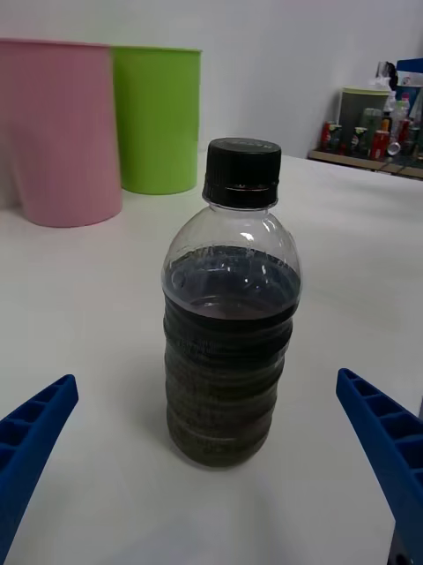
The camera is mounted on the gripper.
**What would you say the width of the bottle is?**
63 millimeters

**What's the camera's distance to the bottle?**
147 millimeters

